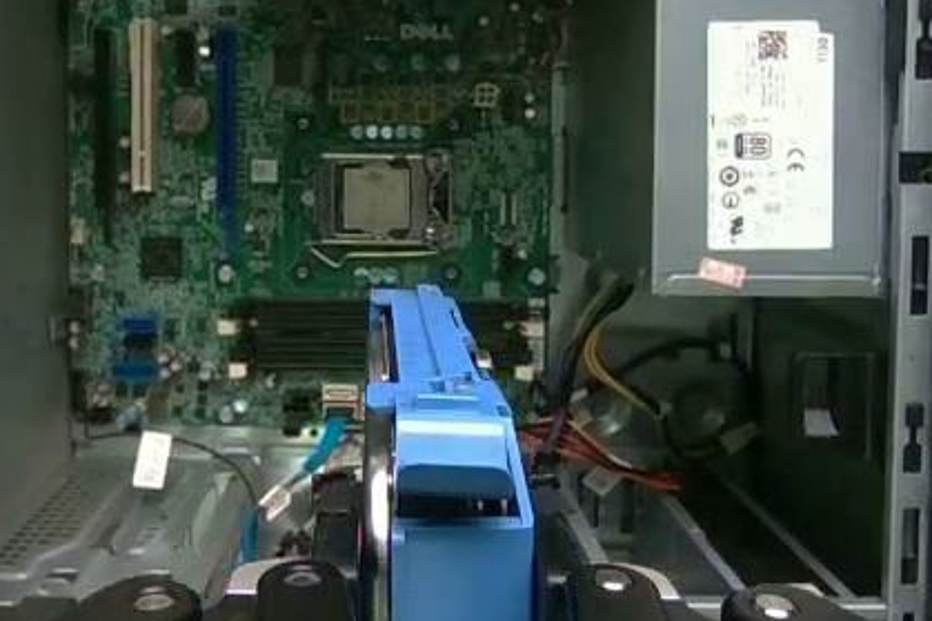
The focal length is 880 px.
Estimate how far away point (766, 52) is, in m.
0.298
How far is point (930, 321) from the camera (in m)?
0.289
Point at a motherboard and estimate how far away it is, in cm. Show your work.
Location: (299, 139)
Endpoints: (72, 187), (550, 194)
Span in the image = √((550 − 72)² + (194 − 187)²) = 478 px
Actual span ≈ 24.2 cm
Depth = focal length × actual span ÷ span in the image = 880 × 24.2 ÷ 478 = 44.6 cm
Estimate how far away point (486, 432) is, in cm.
14.2
